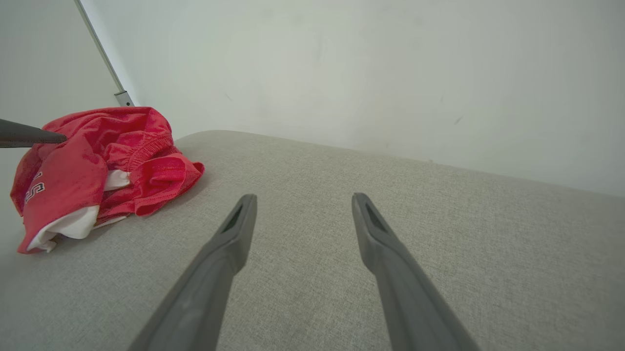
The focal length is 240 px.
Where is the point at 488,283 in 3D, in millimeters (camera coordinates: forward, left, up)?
(161, -123, -75)

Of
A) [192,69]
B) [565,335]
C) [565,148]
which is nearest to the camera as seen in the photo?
[565,335]

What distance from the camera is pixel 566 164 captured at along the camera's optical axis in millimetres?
350

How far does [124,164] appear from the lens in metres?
0.27

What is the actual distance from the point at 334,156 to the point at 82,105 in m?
0.93

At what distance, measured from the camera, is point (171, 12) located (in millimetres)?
587

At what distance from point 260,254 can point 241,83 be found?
20.12 inches

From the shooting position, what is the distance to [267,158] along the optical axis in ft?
1.15

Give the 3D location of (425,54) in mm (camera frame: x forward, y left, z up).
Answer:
(374, -181, 191)

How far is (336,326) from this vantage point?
151 millimetres

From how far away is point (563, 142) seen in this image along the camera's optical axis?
0.34 meters

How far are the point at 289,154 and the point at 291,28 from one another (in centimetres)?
27.3

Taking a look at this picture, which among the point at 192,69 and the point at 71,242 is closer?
the point at 71,242

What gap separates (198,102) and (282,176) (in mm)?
570

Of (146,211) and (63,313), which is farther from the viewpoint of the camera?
(146,211)

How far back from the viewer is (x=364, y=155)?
337mm

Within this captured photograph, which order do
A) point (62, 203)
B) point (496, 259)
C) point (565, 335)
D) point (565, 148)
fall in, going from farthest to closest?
1. point (565, 148)
2. point (62, 203)
3. point (496, 259)
4. point (565, 335)

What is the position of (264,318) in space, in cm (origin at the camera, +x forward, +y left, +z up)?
(16.0, 3.1, -9.6)

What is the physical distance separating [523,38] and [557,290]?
32.6cm

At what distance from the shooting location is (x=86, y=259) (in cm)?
22.7

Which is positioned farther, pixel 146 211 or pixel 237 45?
pixel 237 45

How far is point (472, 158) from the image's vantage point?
0.42 m

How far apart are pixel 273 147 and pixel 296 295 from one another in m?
0.26
